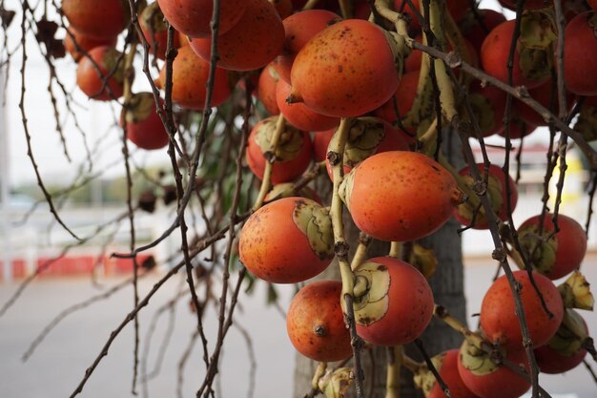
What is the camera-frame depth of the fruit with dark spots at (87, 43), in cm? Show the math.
Edge pixels: (66, 33), (115, 45)
True size parallel to the image plane ~ 3.9 cm
Size in pixels = sqrt((115 - 66)**2 + (45 - 33)**2) = 50 px
Focal length ~ 690 px
Depth = focal length * true size / size in pixels = 690 * 3.9 / 50 = 53.8 cm
